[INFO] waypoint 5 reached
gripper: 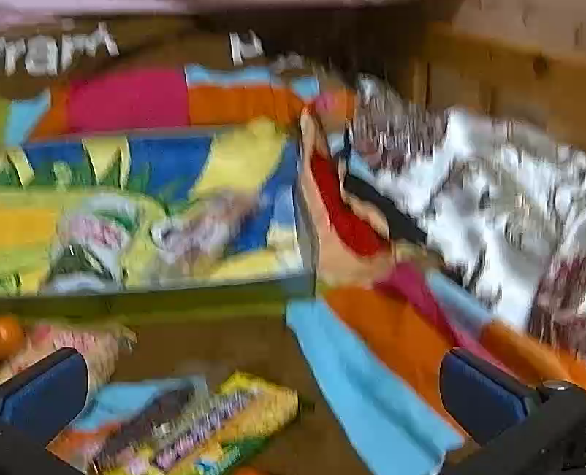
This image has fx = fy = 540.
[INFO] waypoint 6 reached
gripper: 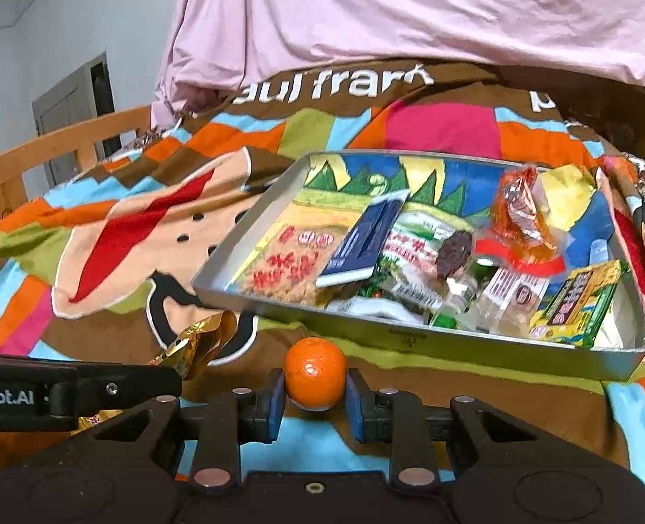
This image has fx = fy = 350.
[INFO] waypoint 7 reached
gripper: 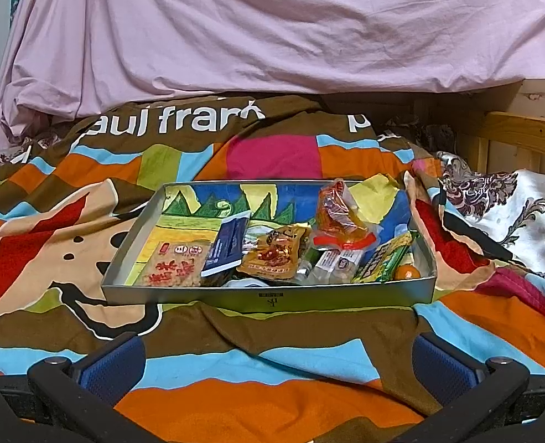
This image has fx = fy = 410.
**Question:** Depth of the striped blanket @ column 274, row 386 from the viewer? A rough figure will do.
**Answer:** 282 millimetres.

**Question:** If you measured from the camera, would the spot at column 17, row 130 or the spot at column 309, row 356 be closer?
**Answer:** The spot at column 309, row 356.

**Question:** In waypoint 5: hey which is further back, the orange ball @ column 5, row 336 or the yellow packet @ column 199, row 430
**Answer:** The orange ball.

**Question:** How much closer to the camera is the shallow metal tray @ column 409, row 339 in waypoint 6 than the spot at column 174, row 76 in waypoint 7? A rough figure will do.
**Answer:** 591 millimetres.

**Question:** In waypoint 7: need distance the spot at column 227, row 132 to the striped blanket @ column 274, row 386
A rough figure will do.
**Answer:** 478 millimetres.

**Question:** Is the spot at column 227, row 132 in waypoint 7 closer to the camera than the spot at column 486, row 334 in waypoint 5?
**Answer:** Nope.

